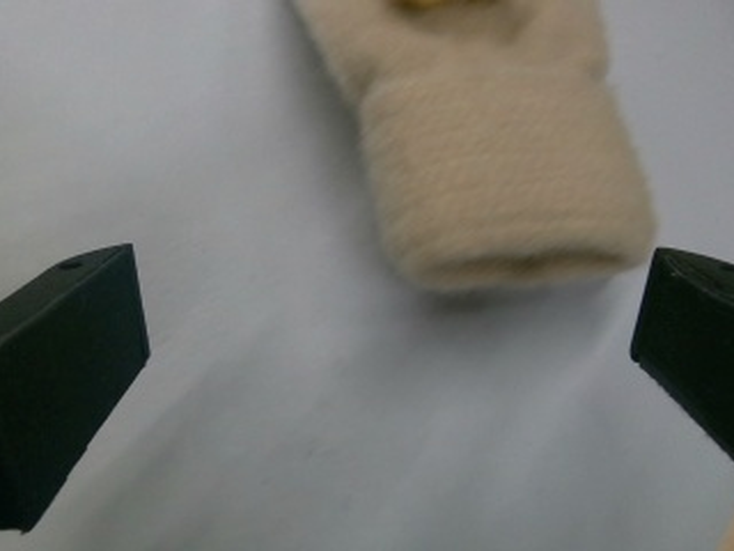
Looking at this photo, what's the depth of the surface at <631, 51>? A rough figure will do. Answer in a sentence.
It's 205 mm away.
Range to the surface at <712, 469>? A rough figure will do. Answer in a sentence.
It's about 132 mm away.
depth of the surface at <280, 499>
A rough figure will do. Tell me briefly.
About 116 mm from the camera.
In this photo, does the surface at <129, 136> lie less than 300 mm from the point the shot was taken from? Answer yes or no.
yes
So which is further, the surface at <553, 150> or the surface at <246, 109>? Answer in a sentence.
The surface at <246, 109> is the farther one.
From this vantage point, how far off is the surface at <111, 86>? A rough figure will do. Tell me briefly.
Close to 164 mm.
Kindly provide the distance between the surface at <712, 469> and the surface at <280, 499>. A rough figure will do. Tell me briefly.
Roughly 113 mm in a straight line.
